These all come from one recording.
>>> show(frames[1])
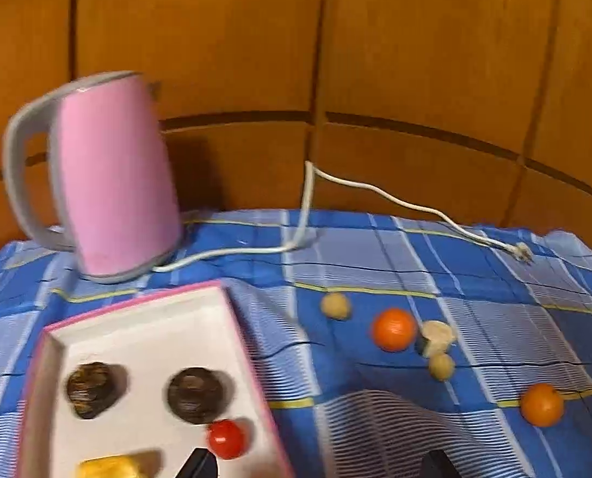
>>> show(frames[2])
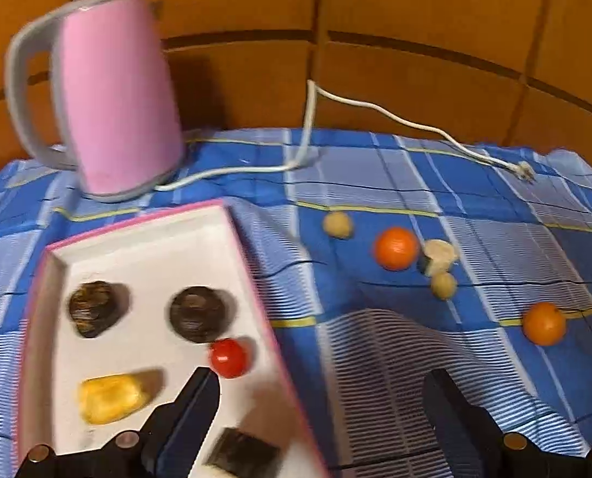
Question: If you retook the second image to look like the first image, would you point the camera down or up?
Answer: Up.

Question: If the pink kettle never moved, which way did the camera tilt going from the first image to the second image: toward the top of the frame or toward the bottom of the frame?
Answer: Toward the bottom of the frame.

